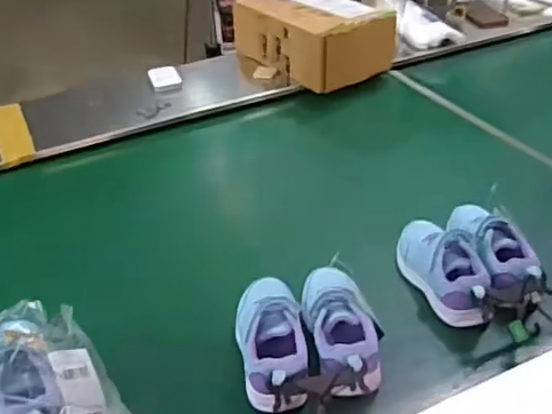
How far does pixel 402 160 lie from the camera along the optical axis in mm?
1187

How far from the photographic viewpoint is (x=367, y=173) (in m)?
1.20

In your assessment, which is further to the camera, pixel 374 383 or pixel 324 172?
pixel 324 172

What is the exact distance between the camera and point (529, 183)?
3.518 ft

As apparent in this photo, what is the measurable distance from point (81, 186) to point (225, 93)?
0.36 m

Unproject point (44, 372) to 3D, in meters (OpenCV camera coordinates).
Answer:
(-0.244, 0.174, 0.683)

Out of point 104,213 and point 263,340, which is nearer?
point 263,340

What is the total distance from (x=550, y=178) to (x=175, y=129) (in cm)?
67.8

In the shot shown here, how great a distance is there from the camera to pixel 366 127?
1.24 m

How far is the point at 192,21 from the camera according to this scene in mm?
1905

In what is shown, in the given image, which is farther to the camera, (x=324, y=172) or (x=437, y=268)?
(x=324, y=172)

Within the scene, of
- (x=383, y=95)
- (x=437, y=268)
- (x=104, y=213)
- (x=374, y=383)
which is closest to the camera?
(x=374, y=383)

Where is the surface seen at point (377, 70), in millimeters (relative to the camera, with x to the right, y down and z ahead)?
(205, -276, 1308)

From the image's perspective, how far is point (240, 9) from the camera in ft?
4.44

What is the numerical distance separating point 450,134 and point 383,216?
19.5 centimetres

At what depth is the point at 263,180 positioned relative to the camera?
122.7cm

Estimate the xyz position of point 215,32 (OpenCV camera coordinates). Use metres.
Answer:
(-0.177, -0.510, 1.893)

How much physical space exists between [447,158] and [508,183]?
115 mm

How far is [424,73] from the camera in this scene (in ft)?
5.02

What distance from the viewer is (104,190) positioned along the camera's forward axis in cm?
116.9

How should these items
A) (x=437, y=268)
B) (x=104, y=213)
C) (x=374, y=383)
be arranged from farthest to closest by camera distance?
(x=104, y=213)
(x=437, y=268)
(x=374, y=383)

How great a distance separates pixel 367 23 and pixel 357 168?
0.925 feet

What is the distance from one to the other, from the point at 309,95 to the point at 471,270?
611 mm
